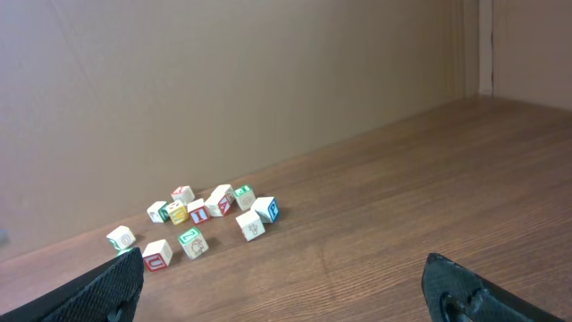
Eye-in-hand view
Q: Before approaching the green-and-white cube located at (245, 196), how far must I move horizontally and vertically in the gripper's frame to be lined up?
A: left: 68 millimetres and down: 194 millimetres
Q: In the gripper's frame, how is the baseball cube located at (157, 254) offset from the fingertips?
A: left: 185 millimetres, down: 229 millimetres and forward: 254 millimetres
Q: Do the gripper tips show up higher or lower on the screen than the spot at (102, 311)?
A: higher
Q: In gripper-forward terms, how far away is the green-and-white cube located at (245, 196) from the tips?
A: 360 millimetres
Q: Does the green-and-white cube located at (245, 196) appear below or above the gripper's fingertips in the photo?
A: above
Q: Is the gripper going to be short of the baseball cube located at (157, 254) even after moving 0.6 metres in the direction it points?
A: no
